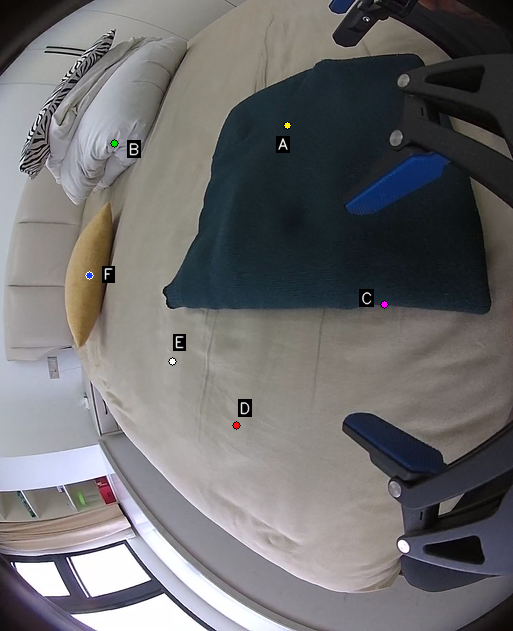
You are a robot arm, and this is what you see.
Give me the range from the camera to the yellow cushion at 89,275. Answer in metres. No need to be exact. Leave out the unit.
0.53
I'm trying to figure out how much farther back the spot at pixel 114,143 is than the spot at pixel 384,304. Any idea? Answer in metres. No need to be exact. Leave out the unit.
0.31
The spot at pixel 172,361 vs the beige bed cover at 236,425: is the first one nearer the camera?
Nope.
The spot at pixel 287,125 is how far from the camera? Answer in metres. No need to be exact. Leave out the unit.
0.17
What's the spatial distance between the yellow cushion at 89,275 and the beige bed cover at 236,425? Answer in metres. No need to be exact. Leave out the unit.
0.61
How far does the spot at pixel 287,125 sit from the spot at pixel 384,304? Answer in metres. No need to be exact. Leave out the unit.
0.17
